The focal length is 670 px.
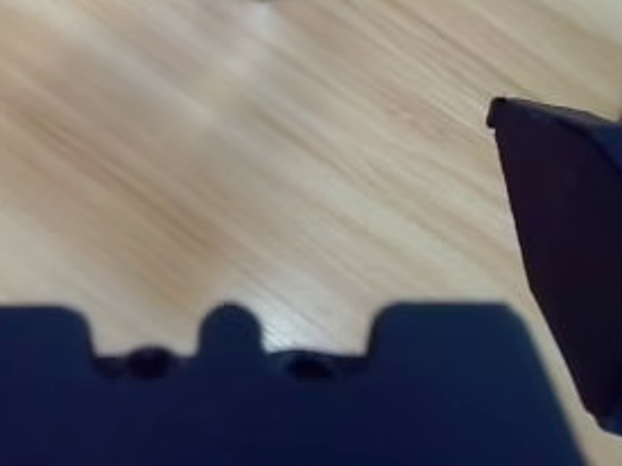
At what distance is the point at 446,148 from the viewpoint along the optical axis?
32.4cm

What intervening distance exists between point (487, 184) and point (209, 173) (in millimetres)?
131

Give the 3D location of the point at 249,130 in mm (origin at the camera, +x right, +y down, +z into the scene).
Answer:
(-28, -48, 310)

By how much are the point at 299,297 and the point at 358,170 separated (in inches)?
2.55

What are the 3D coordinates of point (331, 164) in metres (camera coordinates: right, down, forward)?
(0.009, -0.032, 0.316)

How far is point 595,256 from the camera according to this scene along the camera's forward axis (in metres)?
0.10

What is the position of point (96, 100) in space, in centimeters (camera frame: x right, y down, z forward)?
(-9.9, -6.1, 29.9)

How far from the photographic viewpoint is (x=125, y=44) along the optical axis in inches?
11.83

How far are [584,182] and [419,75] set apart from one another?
9.07 inches

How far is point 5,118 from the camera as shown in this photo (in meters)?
0.29

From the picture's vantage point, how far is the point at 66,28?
296 millimetres

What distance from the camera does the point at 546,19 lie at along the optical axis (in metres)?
0.33

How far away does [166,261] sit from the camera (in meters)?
0.30

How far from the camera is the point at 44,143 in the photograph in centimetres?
29.5

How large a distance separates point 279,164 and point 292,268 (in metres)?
0.05

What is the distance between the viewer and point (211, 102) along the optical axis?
307 millimetres
